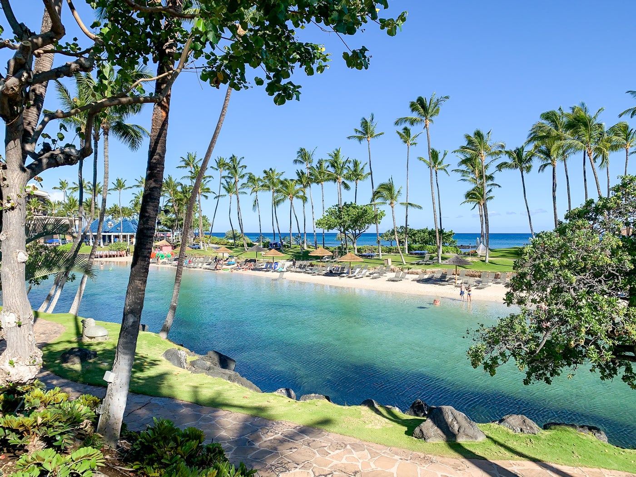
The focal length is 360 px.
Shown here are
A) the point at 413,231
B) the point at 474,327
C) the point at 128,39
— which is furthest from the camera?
the point at 413,231

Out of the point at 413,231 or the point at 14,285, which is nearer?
the point at 14,285

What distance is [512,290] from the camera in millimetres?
7141

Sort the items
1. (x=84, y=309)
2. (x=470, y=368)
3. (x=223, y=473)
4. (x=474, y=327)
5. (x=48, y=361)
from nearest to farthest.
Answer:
(x=223, y=473) → (x=48, y=361) → (x=470, y=368) → (x=474, y=327) → (x=84, y=309)

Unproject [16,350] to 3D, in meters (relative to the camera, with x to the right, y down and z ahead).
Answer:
(-3.24, 1.21, 3.89)

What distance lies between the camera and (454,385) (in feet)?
35.9

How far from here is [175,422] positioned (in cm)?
616

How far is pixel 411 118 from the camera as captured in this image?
36312mm

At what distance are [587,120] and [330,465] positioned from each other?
31073mm

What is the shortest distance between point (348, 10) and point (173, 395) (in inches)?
296

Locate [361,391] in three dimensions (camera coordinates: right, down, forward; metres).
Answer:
(1.26, 4.39, 10.39)

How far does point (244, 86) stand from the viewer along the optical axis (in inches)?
177

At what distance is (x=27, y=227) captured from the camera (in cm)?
742

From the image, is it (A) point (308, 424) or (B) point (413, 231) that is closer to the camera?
(A) point (308, 424)

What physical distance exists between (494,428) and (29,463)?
7.10 m

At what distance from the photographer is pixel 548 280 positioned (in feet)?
20.2

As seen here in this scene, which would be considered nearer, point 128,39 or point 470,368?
point 128,39

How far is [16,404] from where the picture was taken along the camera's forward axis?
14.4ft

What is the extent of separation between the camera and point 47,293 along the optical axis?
80.5 ft

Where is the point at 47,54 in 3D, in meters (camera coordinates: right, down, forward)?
(-3.54, -2.40, 4.74)

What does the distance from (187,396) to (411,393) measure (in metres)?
6.23

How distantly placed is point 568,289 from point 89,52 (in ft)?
25.6

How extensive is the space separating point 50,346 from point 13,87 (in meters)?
8.59
